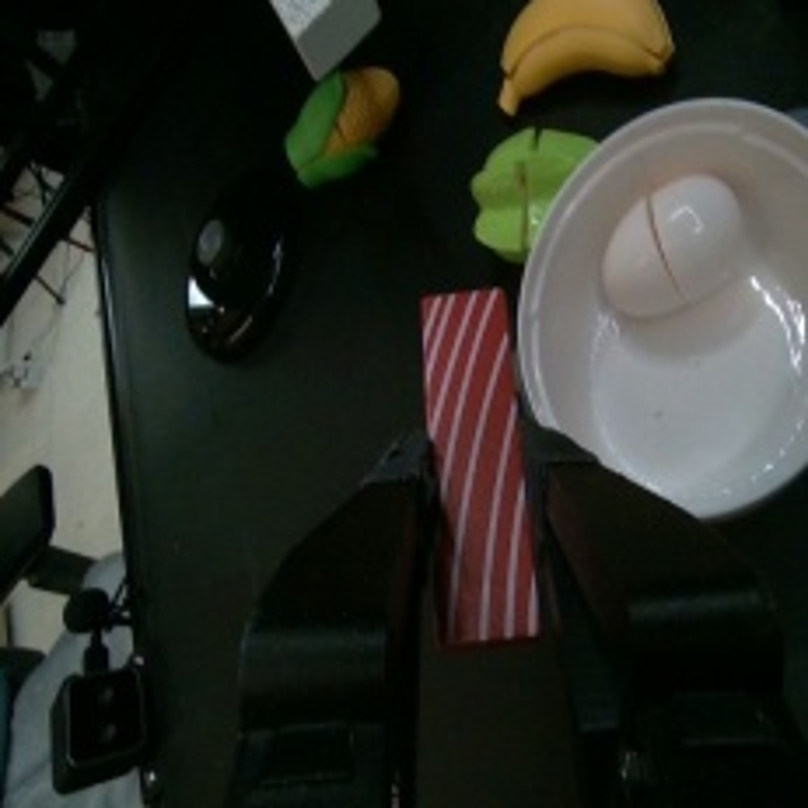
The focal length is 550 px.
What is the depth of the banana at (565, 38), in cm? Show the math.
Physical size ≈ 8.4 cm
Edges: (500, 56), (662, 12)
Apparent size = sqrt((662 - 500)^2 + (56 - 12)^2) = 168 px
Depth = focal length * physical size / apparent size = 550 * 8.4 / 168 = 27.5 cm
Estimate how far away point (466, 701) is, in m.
0.246
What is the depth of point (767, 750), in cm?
6.7
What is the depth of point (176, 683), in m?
0.349
